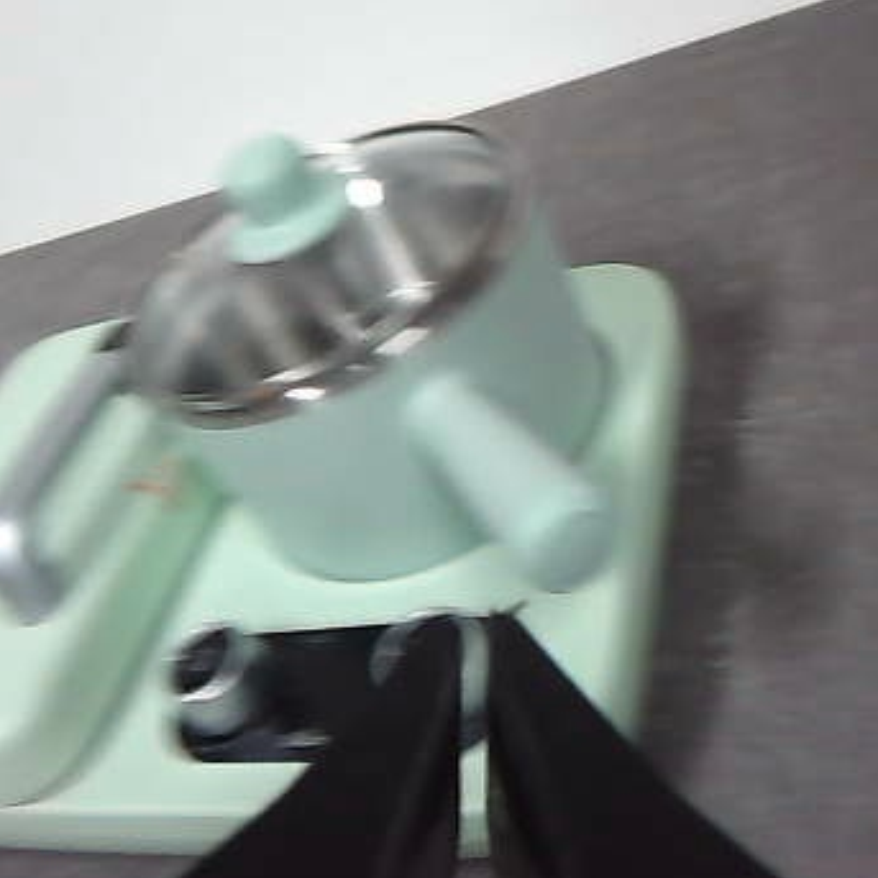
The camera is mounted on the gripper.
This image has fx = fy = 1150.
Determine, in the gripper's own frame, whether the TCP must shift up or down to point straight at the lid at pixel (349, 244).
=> down
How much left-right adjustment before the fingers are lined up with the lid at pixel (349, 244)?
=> 4.3 centimetres left
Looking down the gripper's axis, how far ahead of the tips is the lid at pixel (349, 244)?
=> approx. 29.8 centimetres
